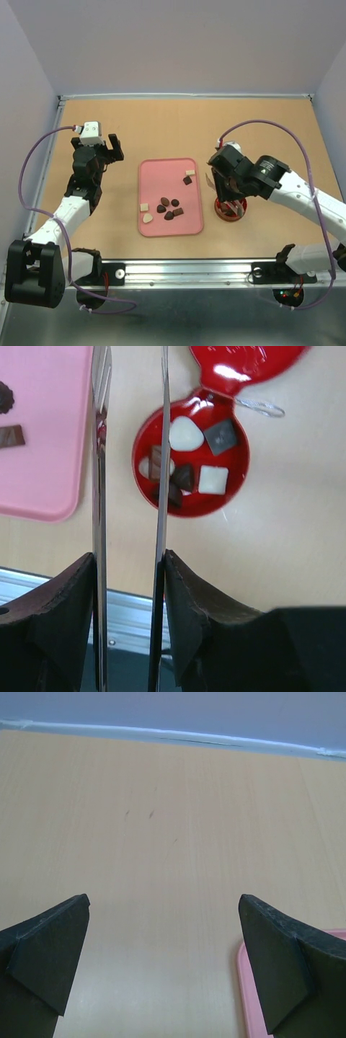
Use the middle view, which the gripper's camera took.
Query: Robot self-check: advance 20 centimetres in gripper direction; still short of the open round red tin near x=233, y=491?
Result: no
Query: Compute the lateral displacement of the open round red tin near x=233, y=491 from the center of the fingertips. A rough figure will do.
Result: right by 10 centimetres
